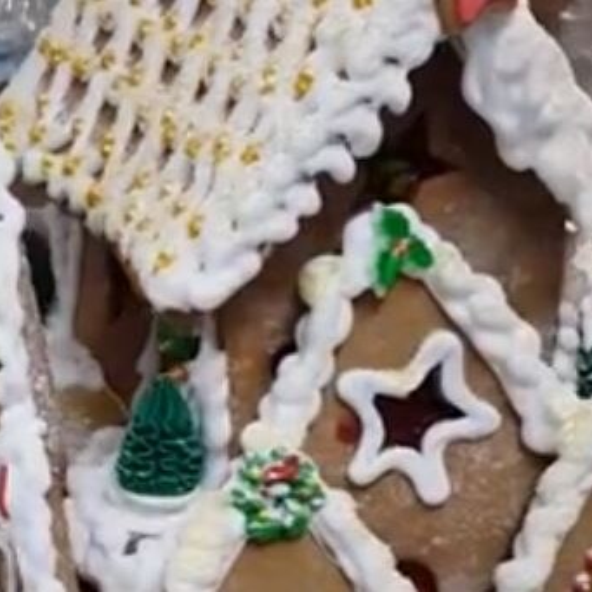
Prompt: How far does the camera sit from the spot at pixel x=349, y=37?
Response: around 4.8 feet

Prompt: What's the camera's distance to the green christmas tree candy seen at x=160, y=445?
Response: around 4.8 feet

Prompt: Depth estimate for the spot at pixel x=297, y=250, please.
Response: around 4.9 feet

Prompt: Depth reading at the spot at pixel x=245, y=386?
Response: around 4.9 feet

